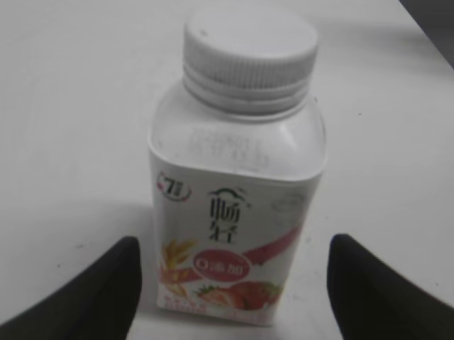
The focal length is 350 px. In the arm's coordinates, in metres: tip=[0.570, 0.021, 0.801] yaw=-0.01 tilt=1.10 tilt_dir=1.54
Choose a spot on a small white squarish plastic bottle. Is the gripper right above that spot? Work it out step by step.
Small white squarish plastic bottle: at (237, 212)
Spot straight below the gripper: (234, 264)
Offset right in the picture ≈ 0.000 m
Offset up in the picture ≈ 0.006 m
Picture right, in the arm's axes = (cos(yaw), sin(yaw)) = (cos(-0.01), sin(-0.01)) = (1.000, -0.010)
Picture up, in the arm's axes = (-sin(yaw), cos(yaw)) = (0.010, 1.000)
Move = offset right * picture right + offset up * picture up = 0.000 * (1.000, -0.010) + 0.006 * (0.010, 1.000) = (0.000, 0.006) m
Goal = tip + move = (0.570, 0.021) + (0.000, 0.006) = (0.570, 0.027) m
Distance to move = sqrt(0.000^2 + 0.006^2) = 0.006 m
Lined up (within 0.02 m)? 0.006 < 0.02, so yes
